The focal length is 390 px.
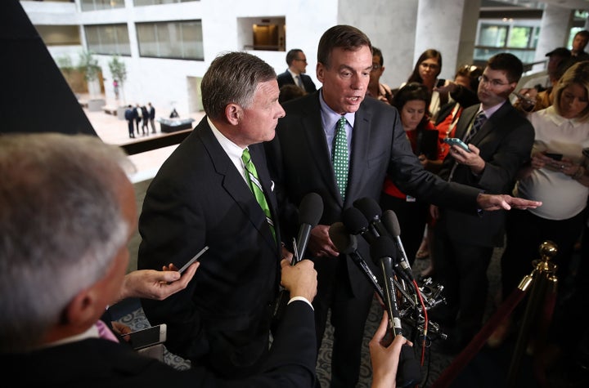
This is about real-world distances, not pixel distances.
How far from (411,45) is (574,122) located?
6885 millimetres

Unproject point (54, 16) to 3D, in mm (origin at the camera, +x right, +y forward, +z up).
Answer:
(-16039, 25969, 11858)

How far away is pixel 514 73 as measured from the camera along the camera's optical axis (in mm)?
2320

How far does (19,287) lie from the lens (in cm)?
54

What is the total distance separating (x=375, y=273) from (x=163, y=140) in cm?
192

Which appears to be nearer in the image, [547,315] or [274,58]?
[547,315]

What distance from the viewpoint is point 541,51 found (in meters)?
14.3

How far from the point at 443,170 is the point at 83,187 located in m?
2.51

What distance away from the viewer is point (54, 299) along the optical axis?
22.6 inches

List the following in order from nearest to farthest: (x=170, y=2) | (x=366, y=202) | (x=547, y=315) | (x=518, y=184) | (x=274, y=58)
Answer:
1. (x=366, y=202)
2. (x=547, y=315)
3. (x=518, y=184)
4. (x=274, y=58)
5. (x=170, y=2)

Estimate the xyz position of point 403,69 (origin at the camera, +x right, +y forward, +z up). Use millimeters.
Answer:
(2408, 8570, 2741)

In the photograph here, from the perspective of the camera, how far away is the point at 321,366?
2566 mm

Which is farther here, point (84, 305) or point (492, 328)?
point (492, 328)

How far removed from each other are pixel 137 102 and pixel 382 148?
2350 cm

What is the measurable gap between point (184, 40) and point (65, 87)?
1674 centimetres

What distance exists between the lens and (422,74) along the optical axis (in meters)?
4.11

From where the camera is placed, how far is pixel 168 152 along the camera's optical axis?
32.3 feet

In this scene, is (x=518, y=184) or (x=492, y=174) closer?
(x=492, y=174)

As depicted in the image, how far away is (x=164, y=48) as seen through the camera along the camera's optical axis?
754 inches

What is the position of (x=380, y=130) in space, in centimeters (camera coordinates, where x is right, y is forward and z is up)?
(45, 203, 33)

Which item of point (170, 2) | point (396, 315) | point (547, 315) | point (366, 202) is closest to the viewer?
point (396, 315)

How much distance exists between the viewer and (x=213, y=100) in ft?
5.01

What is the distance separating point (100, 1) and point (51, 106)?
26263 mm
